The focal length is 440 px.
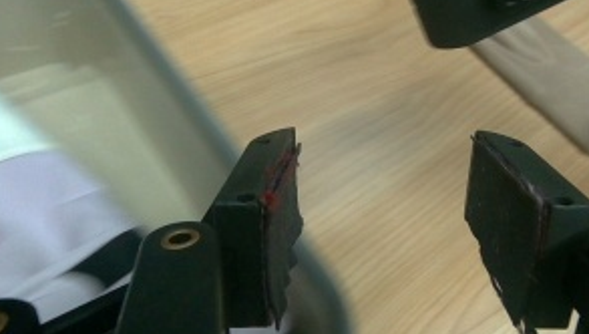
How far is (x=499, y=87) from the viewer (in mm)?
319

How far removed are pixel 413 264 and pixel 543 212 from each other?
17.4 cm

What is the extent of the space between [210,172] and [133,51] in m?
0.069

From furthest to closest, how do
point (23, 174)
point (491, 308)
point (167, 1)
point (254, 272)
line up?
point (167, 1)
point (491, 308)
point (23, 174)
point (254, 272)

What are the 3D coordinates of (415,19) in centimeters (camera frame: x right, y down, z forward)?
(10.2, -12.5, 35.4)

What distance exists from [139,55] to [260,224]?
0.148 metres

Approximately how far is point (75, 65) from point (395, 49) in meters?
0.220

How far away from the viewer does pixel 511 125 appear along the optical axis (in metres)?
0.298

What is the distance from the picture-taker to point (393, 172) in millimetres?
267

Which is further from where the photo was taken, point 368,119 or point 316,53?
point 316,53

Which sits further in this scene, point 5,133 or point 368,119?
point 368,119

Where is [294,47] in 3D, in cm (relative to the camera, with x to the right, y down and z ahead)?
(0.1, -8.8, 32.0)

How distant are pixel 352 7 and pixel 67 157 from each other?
0.836 feet

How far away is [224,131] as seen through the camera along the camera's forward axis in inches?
6.52

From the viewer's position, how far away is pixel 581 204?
0.067 meters

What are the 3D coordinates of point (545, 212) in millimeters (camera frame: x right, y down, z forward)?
(42, 8, 68)

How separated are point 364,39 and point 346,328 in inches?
10.06

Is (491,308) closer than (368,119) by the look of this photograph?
Yes

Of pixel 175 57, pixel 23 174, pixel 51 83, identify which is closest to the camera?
pixel 23 174

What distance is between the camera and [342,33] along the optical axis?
33.5 centimetres

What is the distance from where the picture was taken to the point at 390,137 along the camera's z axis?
283 mm

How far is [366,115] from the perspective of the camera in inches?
11.45

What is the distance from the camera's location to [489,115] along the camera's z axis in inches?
11.89
